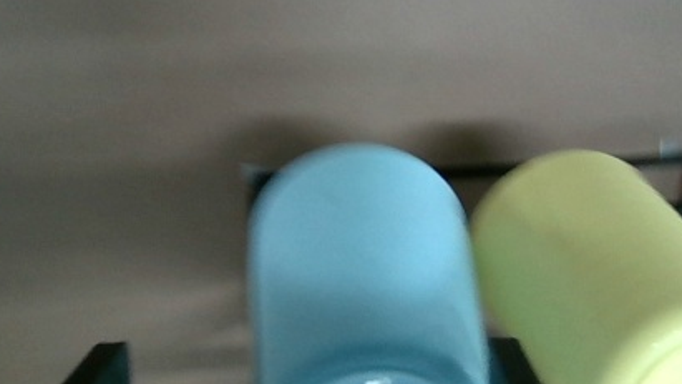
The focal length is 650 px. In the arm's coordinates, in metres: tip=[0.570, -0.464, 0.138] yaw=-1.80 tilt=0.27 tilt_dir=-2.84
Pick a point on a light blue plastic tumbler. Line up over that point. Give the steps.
Light blue plastic tumbler: at (365, 329)
Where the gripper would land: (311, 355)
Error right in the picture ≈ 0.013 m
Error up in the picture ≈ 0.008 m
Picture right, in the arm's axes = (cos(yaw), sin(yaw)) = (cos(-1.80), sin(-1.80)) = (-0.227, -0.974)
Picture up, in the arm's axes = (-sin(yaw), cos(yaw)) = (0.974, -0.227)
Move = error right × picture right + error up × picture up = 0.013 × (-0.227, -0.974) + 0.008 × (0.974, -0.227) = (0.005, -0.014) m
New position = tip + move = (0.570, -0.464) + (0.005, -0.014) = (0.575, -0.478) m
Distance to move = √(0.005² + (-0.014)²) = 0.015 m
Already lined up (within 0.02 m)? 0.015 < 0.02, so yes
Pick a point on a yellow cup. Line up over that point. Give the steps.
Yellow cup: at (631, 316)
Where the gripper would land: (311, 355)
Error right in the picture ≈ 0.084 m
Error up in the picture ≈ 0.004 m
Picture right, in the arm's axes = (cos(yaw), sin(yaw)) = (cos(-1.80), sin(-1.80)) = (-0.227, -0.974)
Picture up, in the arm's axes = (-sin(yaw), cos(yaw)) = (0.974, -0.227)
Move = error right × picture right + error up × picture up = 0.084 × (-0.227, -0.974) + 0.004 × (0.974, -0.227) = (-0.015, -0.083) m
New position = tip + move = (0.570, -0.464) + (-0.015, -0.083) = (0.555, -0.547) m
Distance to move = √((-0.015)² + (-0.083)²) = 0.084 m
Already lined up (within 0.02 m)? 0.084 ≥ 0.02, so no
